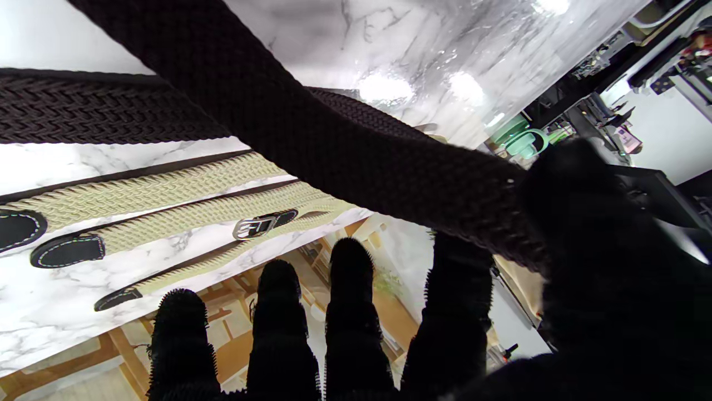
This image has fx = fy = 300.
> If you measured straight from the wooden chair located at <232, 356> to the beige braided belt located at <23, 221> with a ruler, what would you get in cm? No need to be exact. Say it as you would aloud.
fifty-two centimetres
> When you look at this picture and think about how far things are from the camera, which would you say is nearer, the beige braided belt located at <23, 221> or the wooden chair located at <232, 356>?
the beige braided belt
